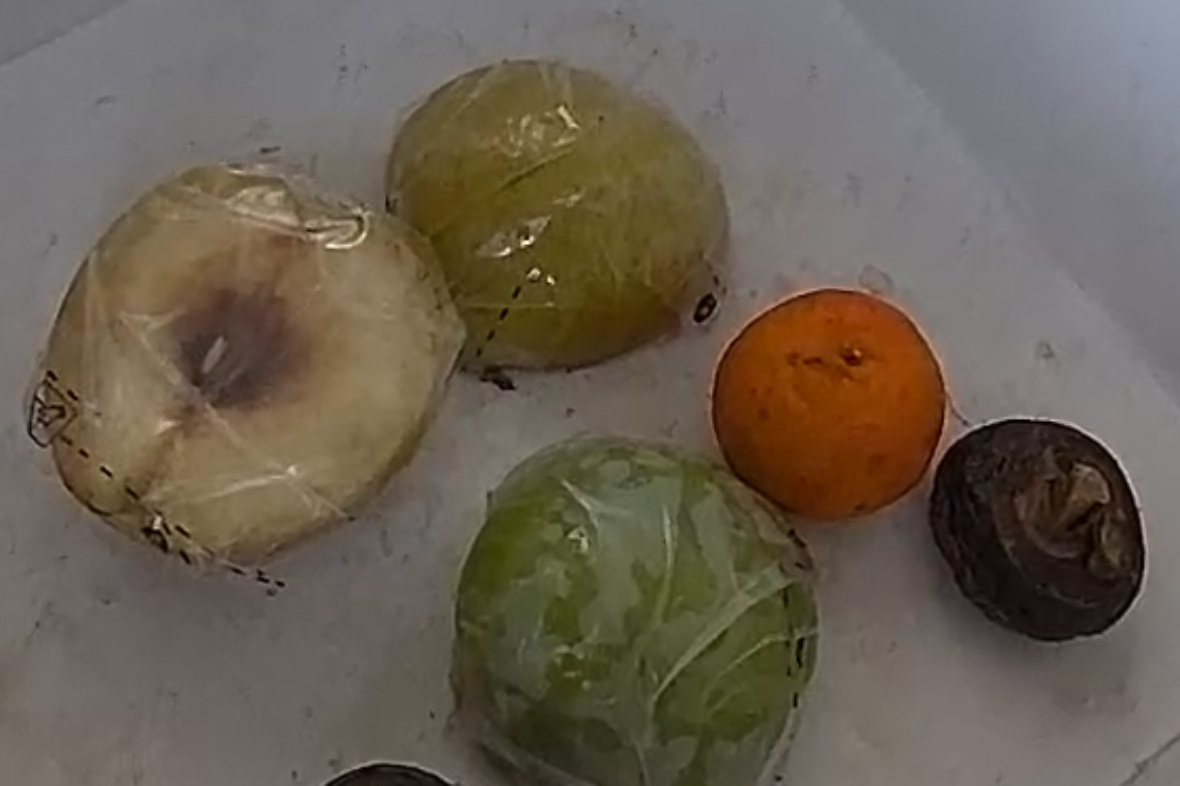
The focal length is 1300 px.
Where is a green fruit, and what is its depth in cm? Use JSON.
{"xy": [639, 626], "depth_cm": 18.1}
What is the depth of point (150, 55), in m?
0.242
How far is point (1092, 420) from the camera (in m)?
0.238
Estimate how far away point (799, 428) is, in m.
0.201
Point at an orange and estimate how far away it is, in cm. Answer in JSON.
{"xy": [827, 388], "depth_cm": 19.9}
